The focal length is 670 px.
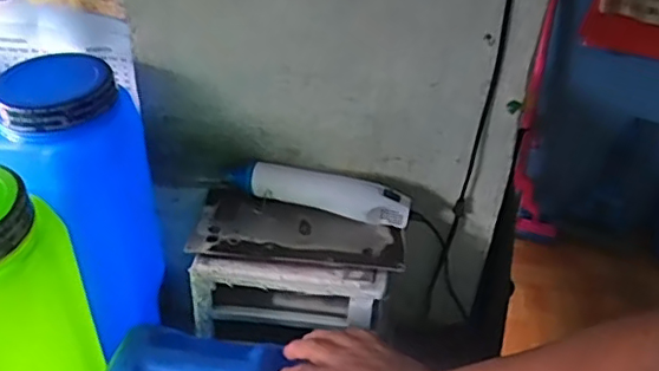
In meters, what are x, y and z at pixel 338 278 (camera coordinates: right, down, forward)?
(0.010, 0.102, 0.734)

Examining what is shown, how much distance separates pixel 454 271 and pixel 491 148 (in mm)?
190

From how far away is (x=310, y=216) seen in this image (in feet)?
2.63

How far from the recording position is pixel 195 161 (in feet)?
2.73

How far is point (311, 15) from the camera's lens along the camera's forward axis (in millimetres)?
700

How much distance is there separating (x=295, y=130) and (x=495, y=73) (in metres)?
0.24

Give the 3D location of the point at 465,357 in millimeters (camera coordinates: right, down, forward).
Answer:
(206, 259, 1006)

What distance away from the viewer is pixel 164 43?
2.446 feet

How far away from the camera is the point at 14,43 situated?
0.82 metres

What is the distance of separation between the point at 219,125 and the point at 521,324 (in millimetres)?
1481

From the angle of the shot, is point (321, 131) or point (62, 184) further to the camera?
point (321, 131)

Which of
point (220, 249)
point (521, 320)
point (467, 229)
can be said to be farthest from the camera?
point (521, 320)

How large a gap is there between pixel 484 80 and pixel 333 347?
1.092ft

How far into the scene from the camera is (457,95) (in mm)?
742

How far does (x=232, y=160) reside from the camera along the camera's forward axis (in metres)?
0.83

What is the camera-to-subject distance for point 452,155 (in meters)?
0.80

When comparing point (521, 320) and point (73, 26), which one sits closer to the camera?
point (73, 26)

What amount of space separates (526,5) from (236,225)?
1.321 feet

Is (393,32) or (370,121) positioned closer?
(393,32)

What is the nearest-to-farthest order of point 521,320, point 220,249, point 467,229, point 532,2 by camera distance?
point 532,2 < point 220,249 < point 467,229 < point 521,320

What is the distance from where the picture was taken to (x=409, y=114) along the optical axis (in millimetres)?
765

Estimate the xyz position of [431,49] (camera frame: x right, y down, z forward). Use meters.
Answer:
(0.108, -0.145, 0.707)

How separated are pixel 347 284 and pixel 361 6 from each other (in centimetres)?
29.6
